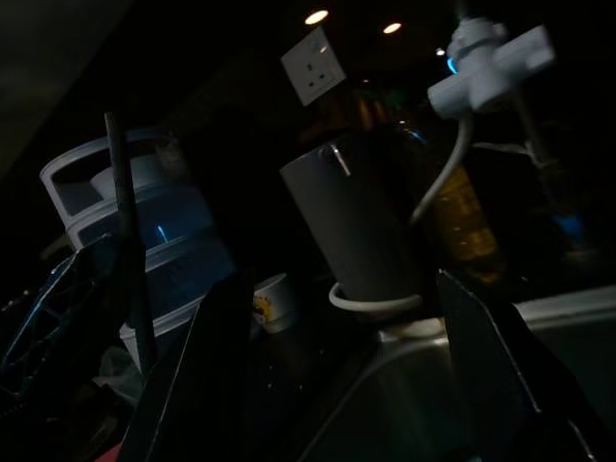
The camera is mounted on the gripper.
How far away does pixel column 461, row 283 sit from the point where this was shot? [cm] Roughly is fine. about 10 cm
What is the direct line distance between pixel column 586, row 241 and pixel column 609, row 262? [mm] about 28 mm
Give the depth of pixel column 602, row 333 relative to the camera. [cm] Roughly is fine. about 38 cm
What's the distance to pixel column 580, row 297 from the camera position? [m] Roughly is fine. about 0.40 m
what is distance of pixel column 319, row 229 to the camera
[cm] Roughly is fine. about 54 cm
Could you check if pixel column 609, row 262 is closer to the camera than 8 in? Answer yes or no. no
